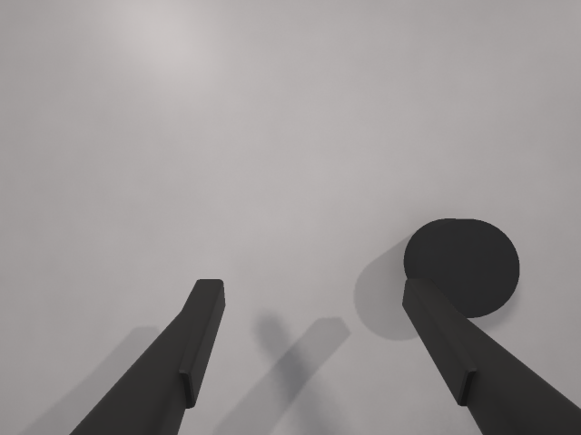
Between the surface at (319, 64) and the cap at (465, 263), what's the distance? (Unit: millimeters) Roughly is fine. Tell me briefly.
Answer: As the crow flies, the surface at (319, 64) to the cap at (465, 263) is 108 mm.
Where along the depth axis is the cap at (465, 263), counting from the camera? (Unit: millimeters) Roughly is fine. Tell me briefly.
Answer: Relative to the camera, the cap at (465, 263) sits at a depth of 123 mm.
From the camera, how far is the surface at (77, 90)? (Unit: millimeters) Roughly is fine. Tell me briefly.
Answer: The camera is separated from the surface at (77, 90) by 155 mm.
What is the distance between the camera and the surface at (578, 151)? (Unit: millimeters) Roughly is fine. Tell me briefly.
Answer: The distance between the lens and the surface at (578, 151) is 137 mm.
